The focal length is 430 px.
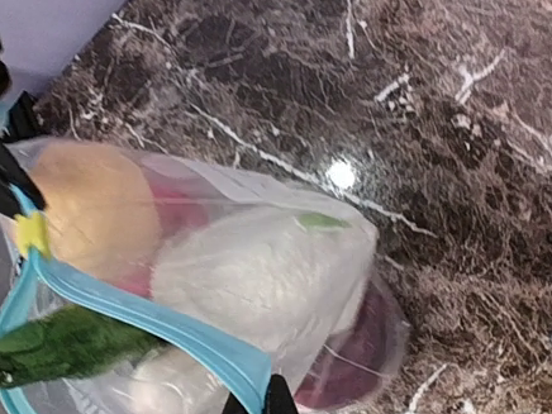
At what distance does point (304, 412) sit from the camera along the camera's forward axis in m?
0.310

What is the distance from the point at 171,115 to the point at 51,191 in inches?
11.33

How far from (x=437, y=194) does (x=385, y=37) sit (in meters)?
0.163

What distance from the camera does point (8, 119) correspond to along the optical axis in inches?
23.56

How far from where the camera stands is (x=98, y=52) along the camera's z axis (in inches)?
21.66

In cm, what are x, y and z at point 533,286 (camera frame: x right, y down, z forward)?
(18.8, 6.1, 27.7)

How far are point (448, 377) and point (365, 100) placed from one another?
0.788 feet

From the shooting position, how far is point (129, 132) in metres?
0.474

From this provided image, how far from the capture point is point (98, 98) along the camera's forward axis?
517mm

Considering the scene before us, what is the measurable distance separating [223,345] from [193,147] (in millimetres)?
358

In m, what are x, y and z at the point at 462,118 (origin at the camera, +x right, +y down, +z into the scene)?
(0.156, -0.071, 0.333)

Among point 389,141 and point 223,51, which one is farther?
point 223,51

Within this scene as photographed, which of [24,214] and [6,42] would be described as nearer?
[24,214]

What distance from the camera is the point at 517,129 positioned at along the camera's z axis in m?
0.311

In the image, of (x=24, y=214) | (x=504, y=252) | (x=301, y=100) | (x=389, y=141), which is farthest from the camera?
(x=301, y=100)

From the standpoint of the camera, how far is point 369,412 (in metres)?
0.297

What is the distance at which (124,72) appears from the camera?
20.08 inches
